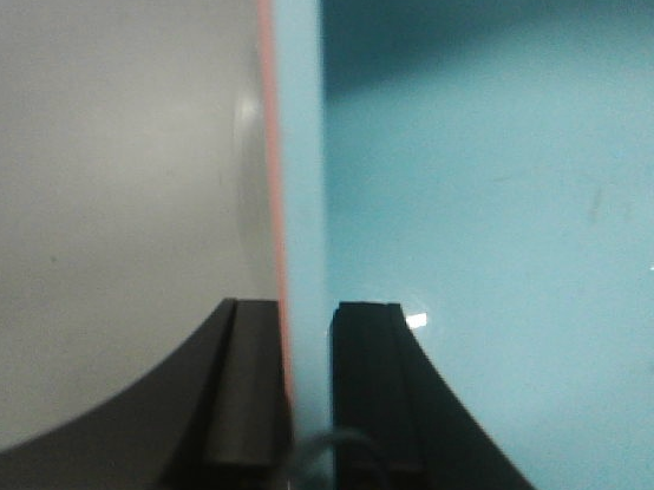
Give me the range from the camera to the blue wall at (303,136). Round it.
8 cm.

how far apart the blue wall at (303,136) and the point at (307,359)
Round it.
3 cm.

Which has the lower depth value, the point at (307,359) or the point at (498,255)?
The point at (307,359).

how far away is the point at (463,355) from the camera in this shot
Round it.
21 cm.

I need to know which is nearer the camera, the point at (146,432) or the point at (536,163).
The point at (146,432).

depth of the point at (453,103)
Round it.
20 cm.

